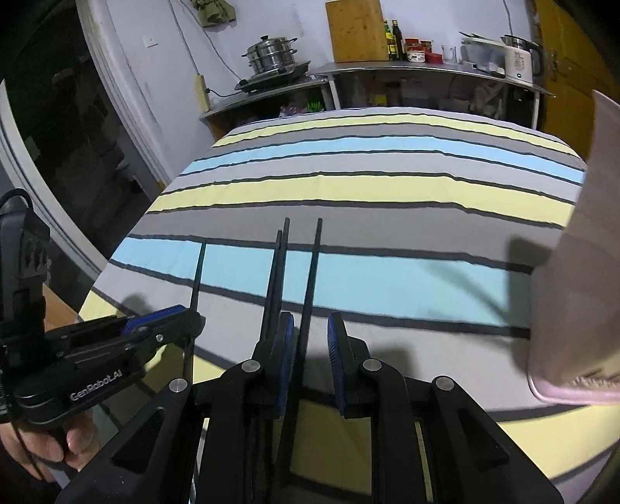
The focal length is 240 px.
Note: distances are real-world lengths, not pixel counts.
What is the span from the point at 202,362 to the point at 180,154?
4.132 ft

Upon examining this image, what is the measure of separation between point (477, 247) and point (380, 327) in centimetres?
9.6

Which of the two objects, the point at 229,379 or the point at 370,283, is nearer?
the point at 229,379

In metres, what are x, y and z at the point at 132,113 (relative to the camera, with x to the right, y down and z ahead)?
(-0.850, -0.709, 0.754)

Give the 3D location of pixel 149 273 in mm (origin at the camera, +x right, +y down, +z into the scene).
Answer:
(-177, 15, 225)

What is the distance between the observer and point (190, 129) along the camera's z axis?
1.039 meters

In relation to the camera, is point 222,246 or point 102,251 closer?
point 222,246

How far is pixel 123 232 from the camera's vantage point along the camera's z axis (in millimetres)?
1920

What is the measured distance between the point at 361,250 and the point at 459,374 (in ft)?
0.355

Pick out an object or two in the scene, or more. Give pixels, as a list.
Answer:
- pink utensil basket (574, 302)

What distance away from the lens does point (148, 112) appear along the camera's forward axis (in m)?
0.795

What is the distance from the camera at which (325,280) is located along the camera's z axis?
0.163 metres

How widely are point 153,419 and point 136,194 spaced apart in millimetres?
3287

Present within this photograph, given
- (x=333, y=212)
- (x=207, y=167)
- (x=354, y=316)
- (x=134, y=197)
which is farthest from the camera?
(x=134, y=197)

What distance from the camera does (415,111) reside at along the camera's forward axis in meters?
0.330

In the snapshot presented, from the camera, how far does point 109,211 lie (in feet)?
7.356

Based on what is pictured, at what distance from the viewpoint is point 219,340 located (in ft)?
0.504

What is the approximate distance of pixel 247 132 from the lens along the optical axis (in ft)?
1.458
